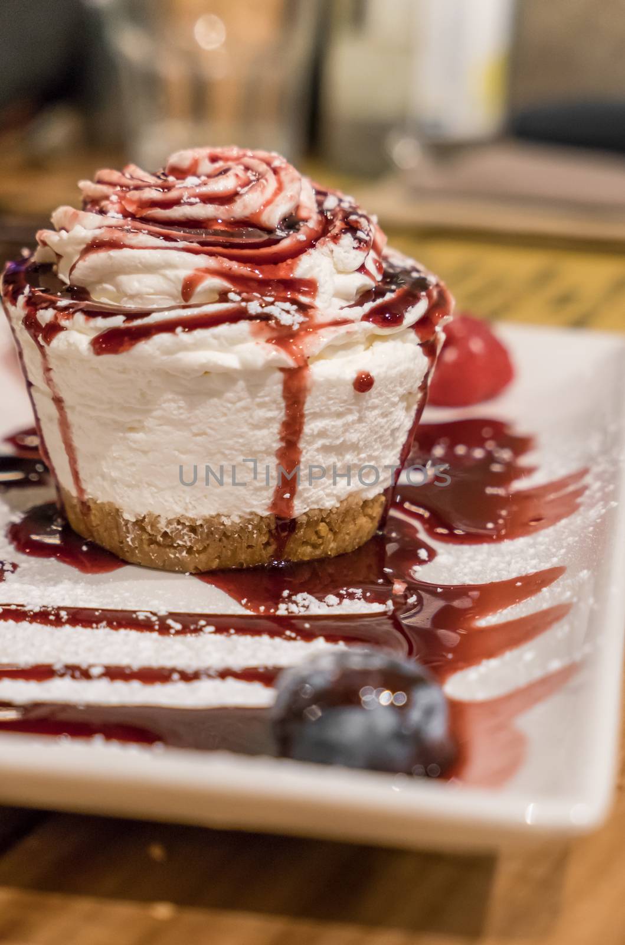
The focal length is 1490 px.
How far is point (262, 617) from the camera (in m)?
0.20
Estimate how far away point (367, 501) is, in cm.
22.1
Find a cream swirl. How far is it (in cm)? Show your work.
Position in the image: (213, 235)
Endpoints: (41, 233), (383, 238)
Size in the image = sqrt((383 - 41)**2 + (238 - 233)**2) = 342 px
True size ~ 4.8 cm
Distance from the camera = focal length * true size / size in the image = 1490 * 4.8 / 342 = 20.9 cm
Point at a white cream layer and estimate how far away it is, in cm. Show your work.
Position in the image: (222, 415)
Endpoints: (41, 418), (415, 409)
Size in the image = sqrt((415 - 41)**2 + (418 - 409)**2) = 374 px
True size ~ 5.2 cm
Distance from the camera = focal length * true size / size in the image = 1490 * 5.2 / 374 = 20.7 cm
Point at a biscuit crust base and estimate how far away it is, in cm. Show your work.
Position in the image: (222, 536)
Endpoints: (75, 530), (375, 530)
Size in the image = 375 - 75 = 300 px
True size ~ 4.4 cm
Distance from the camera = focal length * true size / size in the image = 1490 * 4.4 / 300 = 21.9 cm
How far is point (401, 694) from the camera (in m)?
0.17
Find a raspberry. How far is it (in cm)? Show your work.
Position in the image: (469, 365)
Endpoints: (453, 406), (486, 322)
Size in the image = sqrt((486 - 453)**2 + (406 - 322)**2) = 90 px
True size ~ 1.6 cm
Distance from the camera = focal length * true size / size in the image = 1490 * 1.6 / 90 = 26.5 cm
